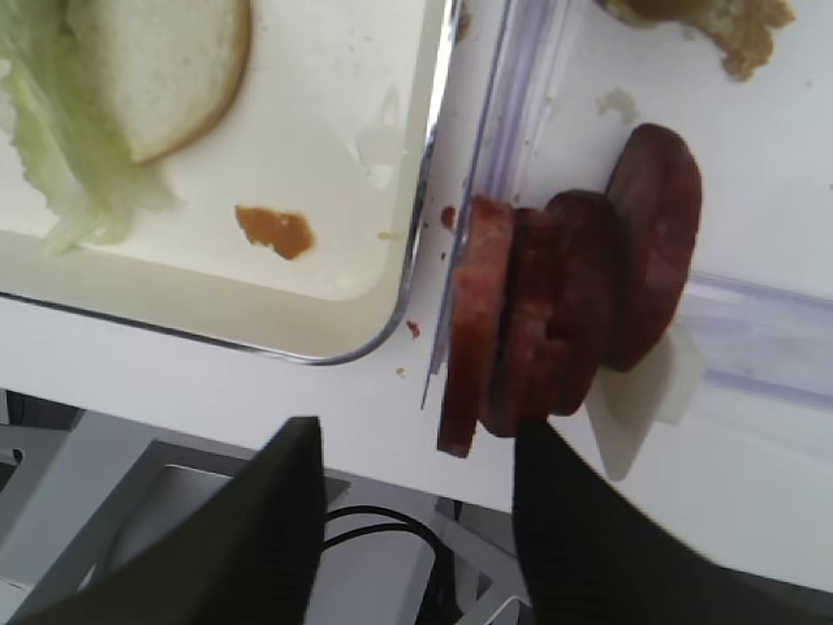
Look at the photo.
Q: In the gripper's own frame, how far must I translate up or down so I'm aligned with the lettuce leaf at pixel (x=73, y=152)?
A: The gripper should go 0.046 m up.
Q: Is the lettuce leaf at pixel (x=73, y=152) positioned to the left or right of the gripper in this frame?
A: Left, judging by the image.
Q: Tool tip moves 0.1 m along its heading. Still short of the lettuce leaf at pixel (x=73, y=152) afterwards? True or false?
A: false
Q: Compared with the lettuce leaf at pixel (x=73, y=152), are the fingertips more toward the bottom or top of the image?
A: The fingertips are nearer the bottom of the image than the lettuce leaf at pixel (x=73, y=152).
